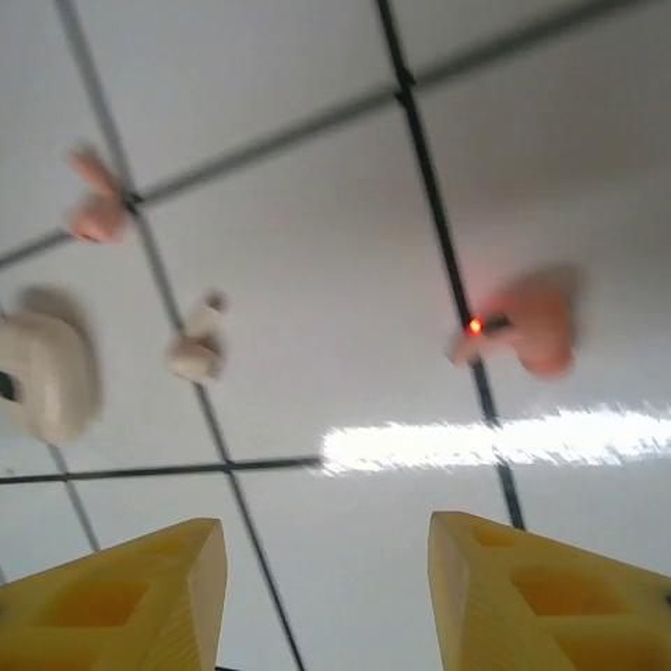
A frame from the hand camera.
If the jaws kept going straight ahead, would they pass within 0.9 inches of the cream earbud seen at <196, 350>? Return a boolean. -> False
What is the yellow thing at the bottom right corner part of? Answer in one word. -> Gripper
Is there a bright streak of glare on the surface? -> Yes, a bright white streak of glare runs across the right side.
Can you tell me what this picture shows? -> A blurry view past two yellow gripper fingers of a white surface crossed by dark lines, with small pink and cream objects that look like earbuds and a rounded cream case on it.
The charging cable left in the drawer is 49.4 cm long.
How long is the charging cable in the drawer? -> The charging cable is 49.4 cm long.
For this image, determine the depth of the pink earbud seen at <534, 325>. -> About 5.2 inches from the camera.
Which way is the pink earbud seen at <534, 325>, left or right of the gripper jaws? -> It's right for the pink earbud seen at <534, 325>.
